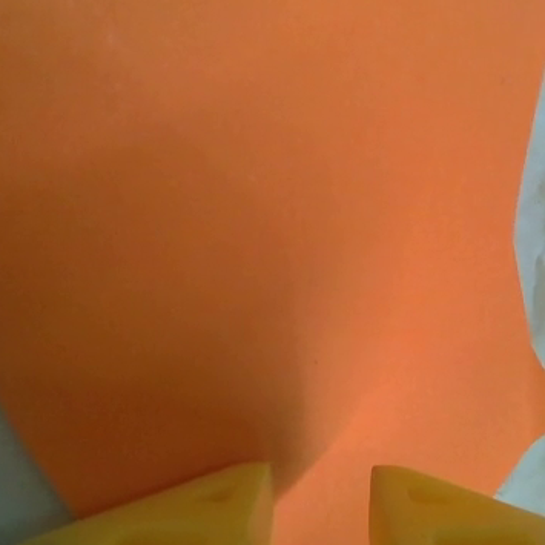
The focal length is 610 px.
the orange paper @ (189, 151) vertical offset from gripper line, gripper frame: 5.2 centimeters up
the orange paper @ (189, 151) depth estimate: 7.9 centimeters
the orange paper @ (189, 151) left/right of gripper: left
